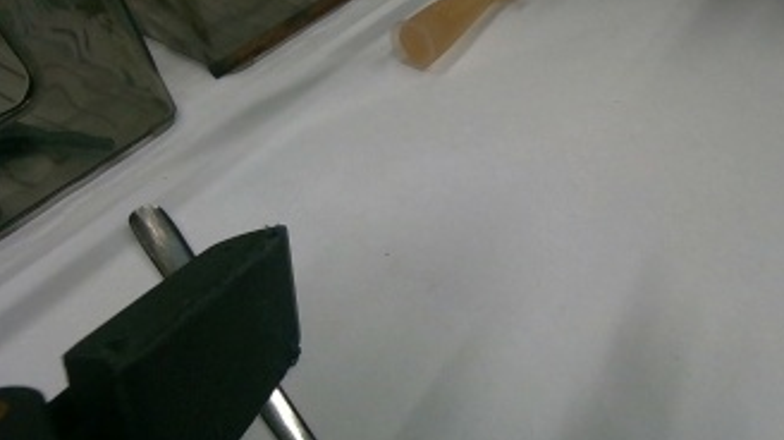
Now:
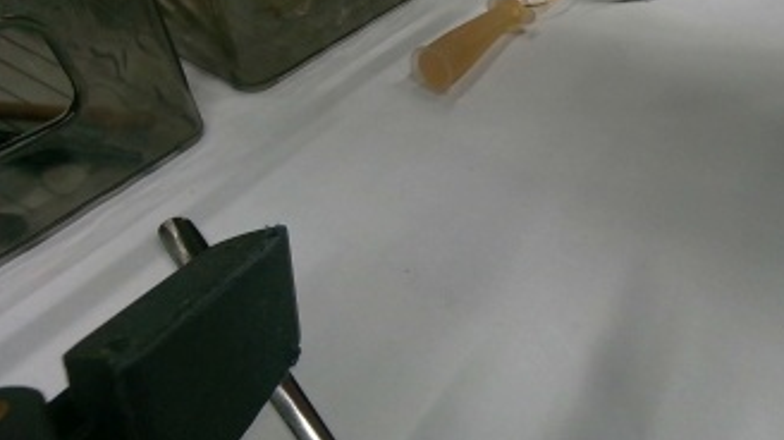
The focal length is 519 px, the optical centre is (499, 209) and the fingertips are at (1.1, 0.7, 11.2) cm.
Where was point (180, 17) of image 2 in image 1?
out of view
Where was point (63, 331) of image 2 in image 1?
[31, 324]
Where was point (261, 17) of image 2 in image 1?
out of view
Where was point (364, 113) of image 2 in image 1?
[344, 92]
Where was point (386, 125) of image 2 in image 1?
[366, 104]
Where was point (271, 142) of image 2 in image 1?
[248, 125]
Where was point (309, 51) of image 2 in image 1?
[286, 29]
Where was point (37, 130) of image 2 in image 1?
out of view
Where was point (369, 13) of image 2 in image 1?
out of view
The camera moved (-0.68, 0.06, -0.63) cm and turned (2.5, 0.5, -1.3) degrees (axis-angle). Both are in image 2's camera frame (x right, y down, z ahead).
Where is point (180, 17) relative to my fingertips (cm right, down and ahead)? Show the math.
Same point in image 1: out of view, so can't triangulate
Depth ≈ 20.0 cm
Right of the camera = (x − centre x) × depth ÷ focal length = (180 − 499) × 20.0 ÷ 519 = -12.3 cm
Down from the camera = (y − centre y) × depth ÷ focal length = (17 − 209) × 20.0 ÷ 519 = -7.4 cm
Offset = (right, down, depth) − fingertips = (-12.3, -7.4, 20.0) − (1.1, 0.7, 11.2) = (-13.4, -8.1, 8.8) cm
Between the fingers? no
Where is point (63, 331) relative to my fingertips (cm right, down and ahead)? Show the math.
Same point in image 1: (31, 324)
Lens distortion: small
With the camera's turn undone = (31, 324) rotated by (-2.5, -0.5, 1.3) degrees = (15, 338)
Parallax in x = 15 − 63 = -48 px
Pixels from centre = 15 − 499 = -484 px
Depth = (focal length × move right − pixels from centre × move ahead) ÷ parallax = (519 × (-0.68) − (-484) × (-0.63)) ÷ (-48) = (-352.92 − 304.92) ÷ (-48) = -657.84 ÷ (-48) = 13.7 cm
Right of the camera = (x − centre x) × depth ÷ focal length = (63 − 499) × 13.7 ÷ 519 = -11.5 cm
Down from the camera = (y − centre y) × depth ÷ focal length = (331 − 209) × 13.7 ÷ 519 = 3.2 cm
Offset = (right, down, depth) − fingertips = (-11.5, 3.2, 13.7) − (1.1, 0.7, 11.2) = (-12.6, 2.5, 2.5) cm
Between the fingers? no
